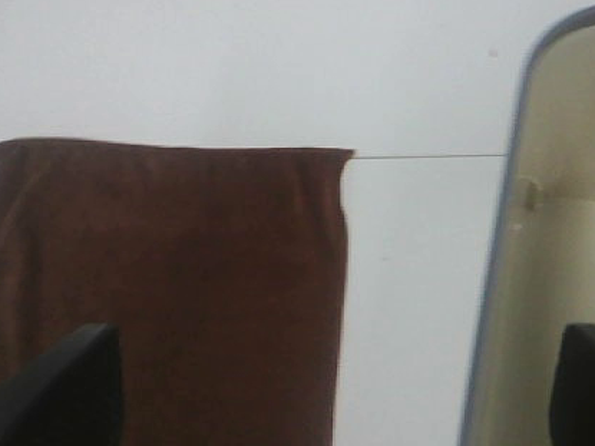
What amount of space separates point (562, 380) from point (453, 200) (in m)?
0.43

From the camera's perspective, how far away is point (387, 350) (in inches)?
20.18

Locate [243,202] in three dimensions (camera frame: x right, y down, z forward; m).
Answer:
(-0.043, -0.016, 0.570)

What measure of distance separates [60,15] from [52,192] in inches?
6.99

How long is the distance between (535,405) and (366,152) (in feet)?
0.73

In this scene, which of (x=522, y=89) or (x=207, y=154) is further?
(x=207, y=154)

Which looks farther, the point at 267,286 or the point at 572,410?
the point at 267,286

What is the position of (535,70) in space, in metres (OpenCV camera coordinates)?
(0.120, -0.076, 0.353)

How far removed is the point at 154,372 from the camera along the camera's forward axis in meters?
0.54

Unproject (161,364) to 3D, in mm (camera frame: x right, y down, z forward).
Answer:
(-99, 104, 539)

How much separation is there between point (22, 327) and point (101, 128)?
0.17 meters

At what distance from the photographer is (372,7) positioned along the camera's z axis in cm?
60.3

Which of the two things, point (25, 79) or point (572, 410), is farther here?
point (25, 79)

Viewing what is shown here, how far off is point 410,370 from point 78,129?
1.122 feet

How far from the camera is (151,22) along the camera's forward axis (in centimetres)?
64.2

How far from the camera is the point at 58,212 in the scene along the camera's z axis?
59.0 centimetres

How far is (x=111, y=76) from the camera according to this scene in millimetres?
631

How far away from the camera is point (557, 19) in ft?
1.85

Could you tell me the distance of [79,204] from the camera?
1.940ft

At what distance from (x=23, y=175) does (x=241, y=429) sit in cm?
27.9

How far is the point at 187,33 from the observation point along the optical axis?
0.63 metres

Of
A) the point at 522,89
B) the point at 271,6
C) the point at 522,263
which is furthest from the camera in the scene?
the point at 271,6

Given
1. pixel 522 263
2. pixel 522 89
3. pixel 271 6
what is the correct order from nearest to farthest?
pixel 522 89 < pixel 522 263 < pixel 271 6
